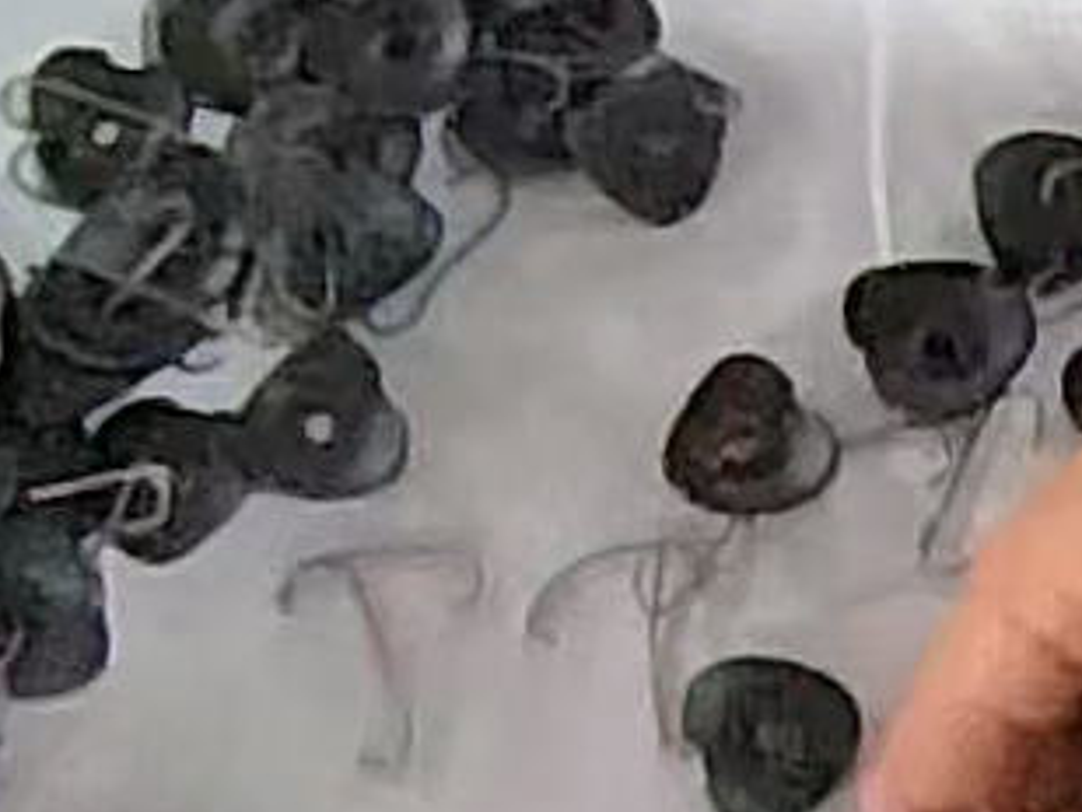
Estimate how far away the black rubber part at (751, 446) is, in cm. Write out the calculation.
Endpoints: (698, 380), (816, 499)
True size ≈ 3.5 cm
Size in the image = √((816 - 698)² + (499 - 380)²) = 168 px
Focal length ≈ 2430 px
Depth = focal length · true size / size in the image = 2430 · 3.5 / 168 = 50.6 cm
